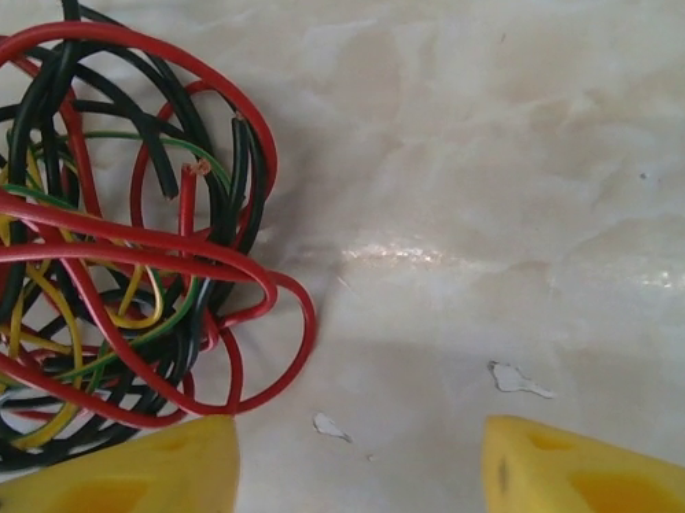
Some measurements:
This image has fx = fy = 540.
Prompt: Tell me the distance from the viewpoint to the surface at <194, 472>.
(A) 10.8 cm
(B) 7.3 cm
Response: B

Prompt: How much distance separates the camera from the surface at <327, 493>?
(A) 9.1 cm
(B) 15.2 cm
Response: B

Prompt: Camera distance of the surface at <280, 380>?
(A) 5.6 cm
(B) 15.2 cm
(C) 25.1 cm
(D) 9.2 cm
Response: B

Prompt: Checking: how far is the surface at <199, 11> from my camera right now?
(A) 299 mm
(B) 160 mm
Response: B

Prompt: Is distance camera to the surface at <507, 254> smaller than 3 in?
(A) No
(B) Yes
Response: A

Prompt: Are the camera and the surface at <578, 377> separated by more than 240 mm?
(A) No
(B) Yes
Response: A

